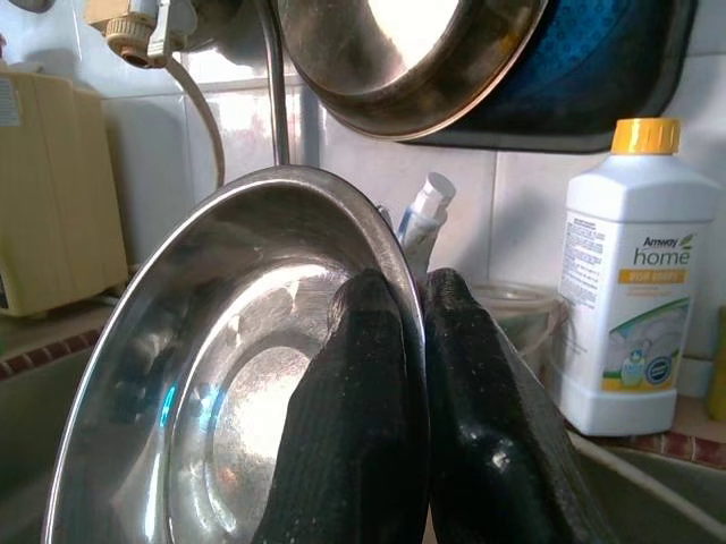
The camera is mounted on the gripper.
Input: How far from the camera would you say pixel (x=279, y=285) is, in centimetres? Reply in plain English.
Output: The camera is separated from pixel (x=279, y=285) by 17.3 cm.
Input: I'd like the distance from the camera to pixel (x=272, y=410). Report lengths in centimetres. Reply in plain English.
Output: Along the camera's viewing axis, pixel (x=272, y=410) is 15.5 cm out.
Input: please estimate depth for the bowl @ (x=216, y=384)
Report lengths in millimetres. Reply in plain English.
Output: The distance between the lens and the bowl @ (x=216, y=384) is 177 mm.
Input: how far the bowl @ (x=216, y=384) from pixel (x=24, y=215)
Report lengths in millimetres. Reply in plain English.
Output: Measured in 3D, the distance from the bowl @ (x=216, y=384) to pixel (x=24, y=215) is 475 mm.
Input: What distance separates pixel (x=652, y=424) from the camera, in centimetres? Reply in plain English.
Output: In camera coordinates, pixel (x=652, y=424) has a depth of 32.8 cm.
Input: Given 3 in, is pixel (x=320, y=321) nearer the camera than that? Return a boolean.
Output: false
